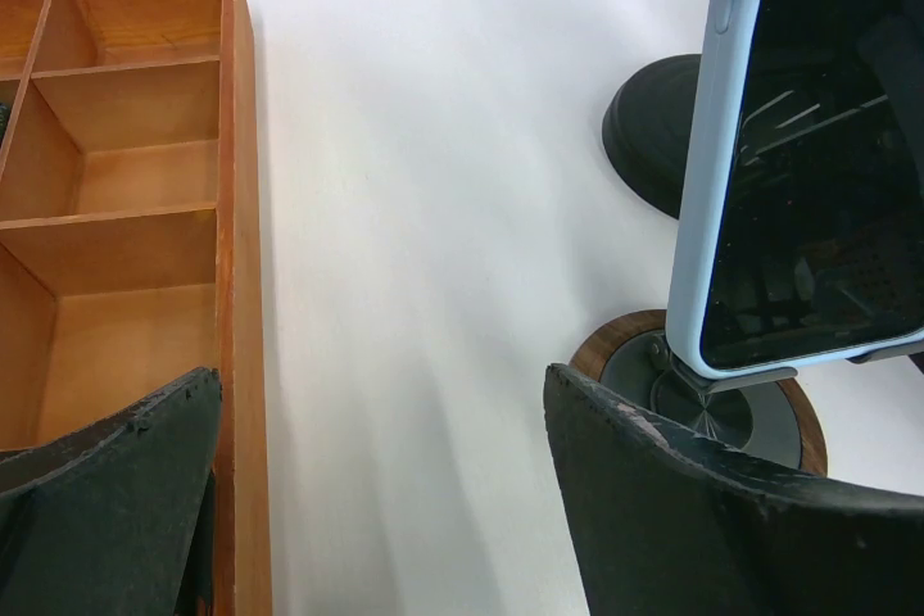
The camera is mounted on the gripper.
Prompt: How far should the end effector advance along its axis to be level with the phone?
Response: approx. 0.6 cm

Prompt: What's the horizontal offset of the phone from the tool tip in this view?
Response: 9.8 cm to the right

